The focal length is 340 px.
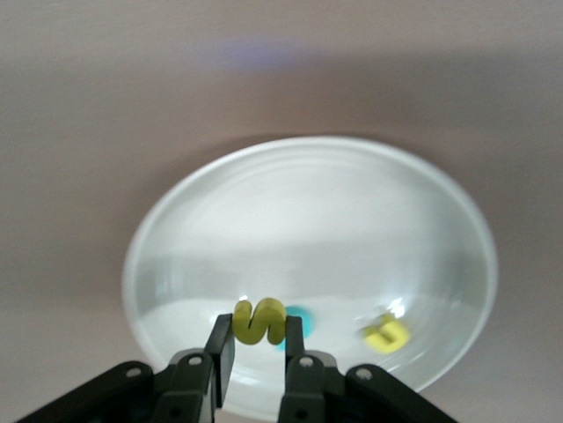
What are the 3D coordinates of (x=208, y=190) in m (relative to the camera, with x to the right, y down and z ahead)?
(-0.037, -0.011, 0.168)

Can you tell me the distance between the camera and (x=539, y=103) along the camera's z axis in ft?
0.53

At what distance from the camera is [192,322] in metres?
0.21

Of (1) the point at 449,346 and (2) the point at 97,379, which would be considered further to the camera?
(1) the point at 449,346

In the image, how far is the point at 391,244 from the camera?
0.631 ft

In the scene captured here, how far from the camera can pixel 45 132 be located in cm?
16.9

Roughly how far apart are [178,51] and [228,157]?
0.05 m

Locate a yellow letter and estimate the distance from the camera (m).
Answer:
[385, 335], 0.219 m

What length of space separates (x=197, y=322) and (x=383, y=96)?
0.555ft

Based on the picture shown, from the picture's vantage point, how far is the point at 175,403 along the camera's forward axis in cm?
9.1

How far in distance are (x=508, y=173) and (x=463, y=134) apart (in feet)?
0.12

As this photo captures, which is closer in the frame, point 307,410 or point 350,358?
point 307,410

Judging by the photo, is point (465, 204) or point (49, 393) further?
point (49, 393)

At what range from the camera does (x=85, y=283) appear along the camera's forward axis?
8.39 inches

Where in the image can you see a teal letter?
(303, 317)

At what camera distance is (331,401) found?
105 millimetres

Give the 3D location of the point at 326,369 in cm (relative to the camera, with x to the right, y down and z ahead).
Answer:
(1.5, 5.5, 11.9)

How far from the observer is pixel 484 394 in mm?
259

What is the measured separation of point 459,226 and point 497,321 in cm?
9.9
